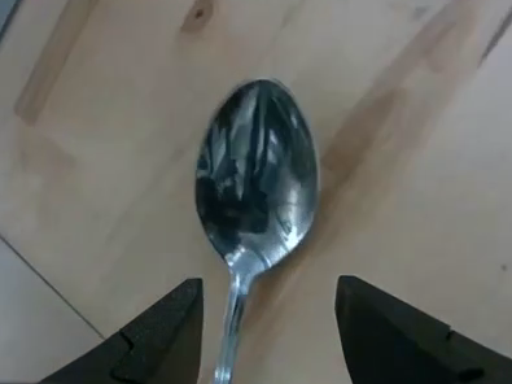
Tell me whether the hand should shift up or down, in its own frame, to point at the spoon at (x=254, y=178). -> Up.
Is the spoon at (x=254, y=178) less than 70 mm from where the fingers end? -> Yes.
